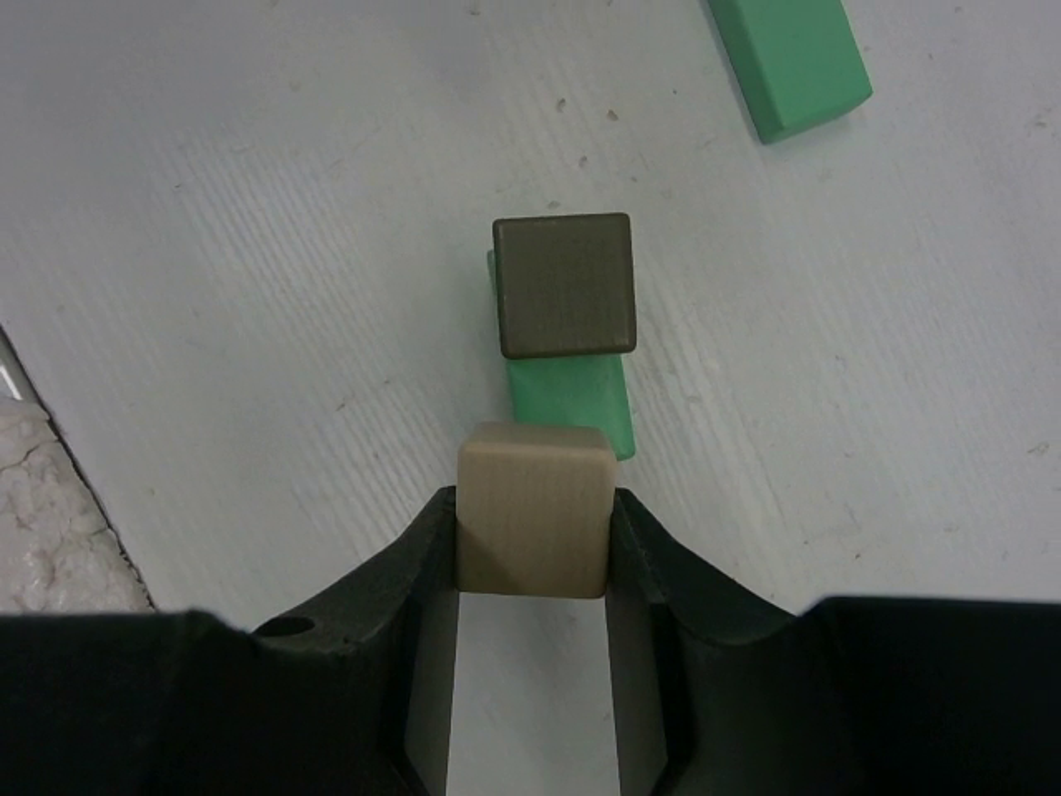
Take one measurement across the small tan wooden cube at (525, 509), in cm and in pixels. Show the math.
Real size ≈ 2.9 cm
Opposite edges: (456, 506), (610, 514)
Size in pixels = √((610 − 456)² + (514 − 506)²) = 154 px
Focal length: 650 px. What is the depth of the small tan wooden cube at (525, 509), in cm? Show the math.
Depth = focal length × real size ÷ size in pixels = 650 × 2.9 ÷ 154 = 12.2 cm
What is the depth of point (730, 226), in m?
0.195
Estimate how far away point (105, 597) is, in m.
0.184
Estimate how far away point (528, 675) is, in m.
0.198
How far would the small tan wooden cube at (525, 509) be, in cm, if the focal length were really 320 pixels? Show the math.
Depth = focal length × real size ÷ size in pixels = 320 × 2.9 ÷ 154 = 6.0 cm
